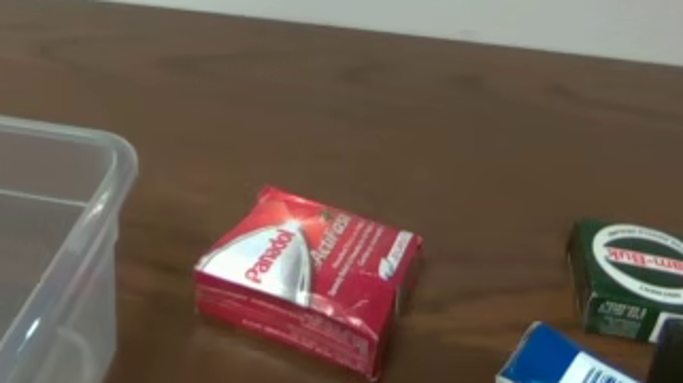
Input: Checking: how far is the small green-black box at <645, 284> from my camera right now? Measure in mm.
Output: 320 millimetres
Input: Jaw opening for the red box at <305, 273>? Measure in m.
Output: 0.085 metres
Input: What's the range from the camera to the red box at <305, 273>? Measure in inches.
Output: 11.8 inches
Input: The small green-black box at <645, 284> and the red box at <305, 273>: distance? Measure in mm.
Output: 160 millimetres
